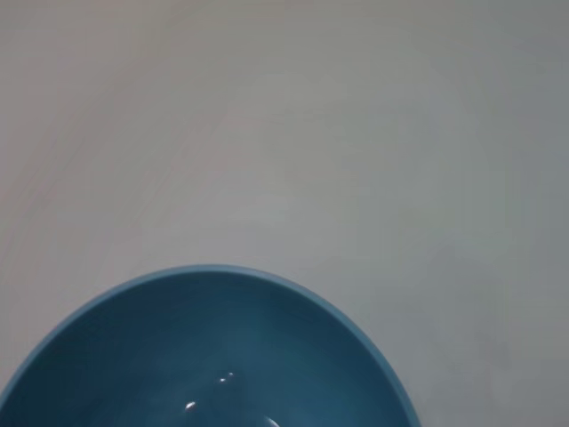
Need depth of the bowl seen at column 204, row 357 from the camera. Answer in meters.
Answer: 0.253 m
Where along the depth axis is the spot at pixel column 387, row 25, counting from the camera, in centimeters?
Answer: 35.8 cm
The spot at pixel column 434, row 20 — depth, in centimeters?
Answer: 35.3 cm
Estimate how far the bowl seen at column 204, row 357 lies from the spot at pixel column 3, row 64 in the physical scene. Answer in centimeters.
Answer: 27.9 cm
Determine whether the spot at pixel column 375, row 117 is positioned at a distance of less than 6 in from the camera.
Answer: no
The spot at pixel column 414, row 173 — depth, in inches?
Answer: 11.9 in
